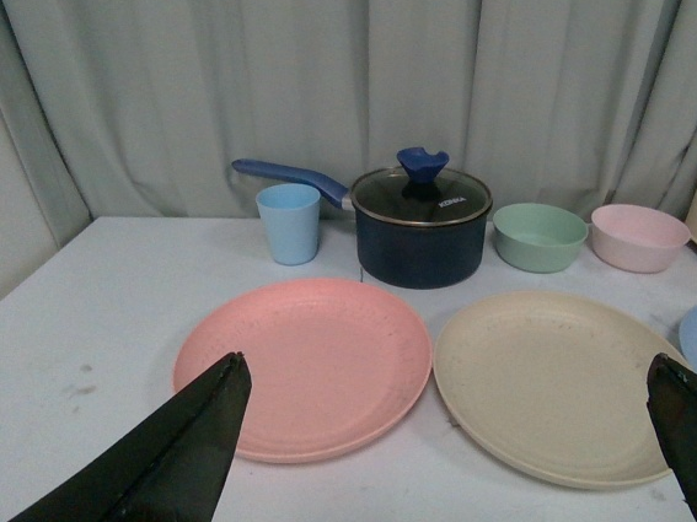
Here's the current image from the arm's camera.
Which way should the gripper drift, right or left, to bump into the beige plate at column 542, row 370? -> right
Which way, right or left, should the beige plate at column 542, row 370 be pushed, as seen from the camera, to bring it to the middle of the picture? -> left
